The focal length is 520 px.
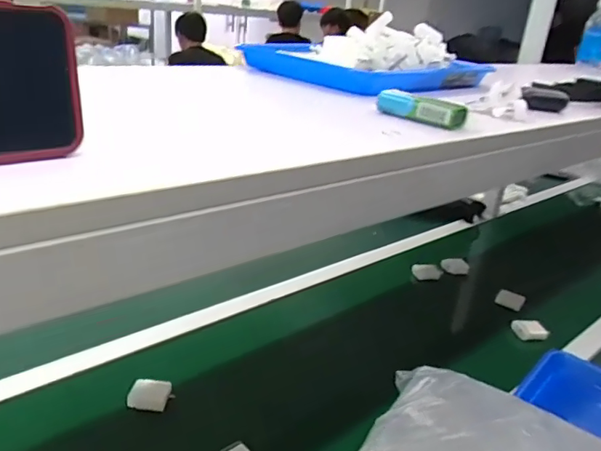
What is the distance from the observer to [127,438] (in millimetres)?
655

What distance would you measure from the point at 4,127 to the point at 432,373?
50.4 cm

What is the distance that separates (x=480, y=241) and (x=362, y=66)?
957 millimetres

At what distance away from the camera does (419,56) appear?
65.5cm

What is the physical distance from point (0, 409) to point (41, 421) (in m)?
0.055

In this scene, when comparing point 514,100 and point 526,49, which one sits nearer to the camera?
point 514,100

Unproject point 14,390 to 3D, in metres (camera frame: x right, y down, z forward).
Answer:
(-0.364, 0.210, 0.667)

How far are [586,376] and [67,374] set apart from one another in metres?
0.762

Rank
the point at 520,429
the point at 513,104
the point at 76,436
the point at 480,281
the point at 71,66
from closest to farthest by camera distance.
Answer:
the point at 71,66
the point at 520,429
the point at 513,104
the point at 76,436
the point at 480,281

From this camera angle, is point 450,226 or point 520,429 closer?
point 520,429

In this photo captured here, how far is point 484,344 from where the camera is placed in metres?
1.035

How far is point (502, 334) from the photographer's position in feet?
3.275

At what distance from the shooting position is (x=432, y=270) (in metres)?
1.079

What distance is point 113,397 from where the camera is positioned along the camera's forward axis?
685 mm

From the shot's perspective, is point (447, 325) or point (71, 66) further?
point (447, 325)

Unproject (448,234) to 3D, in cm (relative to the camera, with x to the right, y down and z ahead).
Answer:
(38.5, 2.4, 135.6)

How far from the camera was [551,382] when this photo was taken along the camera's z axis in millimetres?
857

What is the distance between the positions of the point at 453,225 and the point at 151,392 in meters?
0.911

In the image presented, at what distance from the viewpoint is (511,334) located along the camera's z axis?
3.209 feet

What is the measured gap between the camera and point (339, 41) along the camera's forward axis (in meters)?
0.720

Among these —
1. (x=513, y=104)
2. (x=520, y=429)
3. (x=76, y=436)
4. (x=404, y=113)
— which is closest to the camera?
(x=520, y=429)

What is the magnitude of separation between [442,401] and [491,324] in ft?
1.931

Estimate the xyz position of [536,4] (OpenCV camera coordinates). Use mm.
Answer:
(581, -543, 1285)
